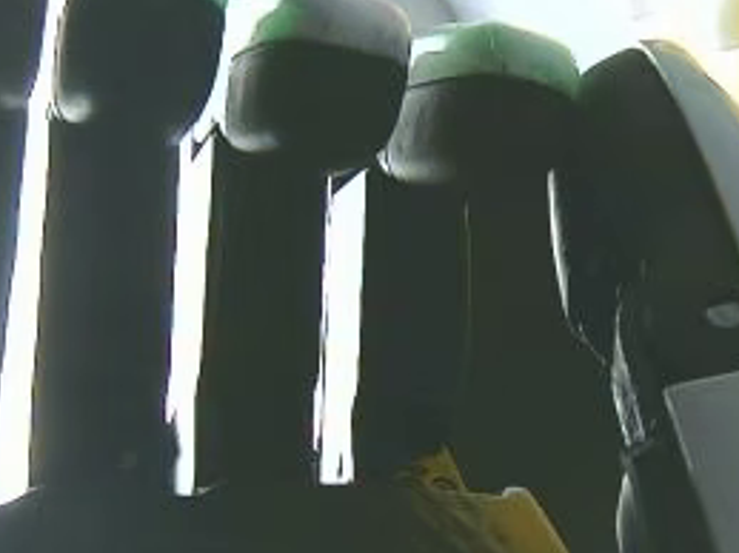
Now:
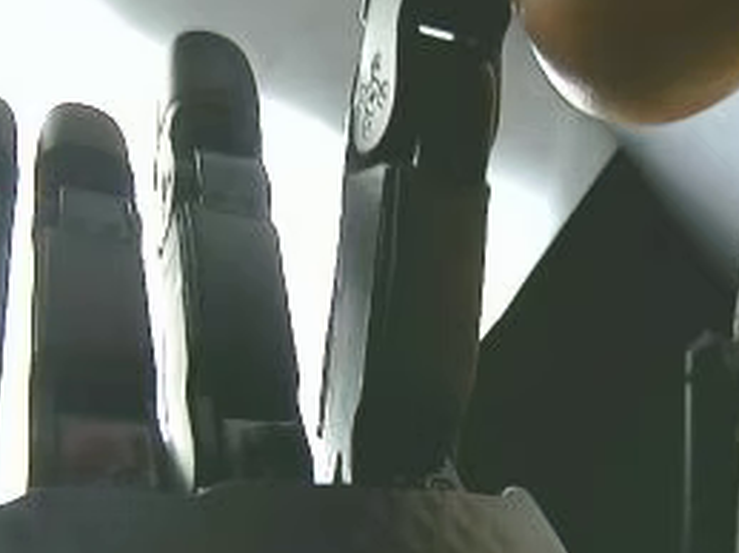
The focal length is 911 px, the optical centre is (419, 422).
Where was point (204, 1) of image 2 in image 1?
out of view
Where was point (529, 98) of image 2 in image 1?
hidden
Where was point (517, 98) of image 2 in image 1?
hidden
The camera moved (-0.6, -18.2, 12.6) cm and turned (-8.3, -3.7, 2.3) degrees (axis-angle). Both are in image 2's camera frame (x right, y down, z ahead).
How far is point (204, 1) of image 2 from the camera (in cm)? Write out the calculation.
In image 1: out of view, so can't triangulate
Depth by eye: about 35.0 cm
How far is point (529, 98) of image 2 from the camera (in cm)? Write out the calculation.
In image 1: hidden, so can't triangulate
Depth by eye: about 46.7 cm
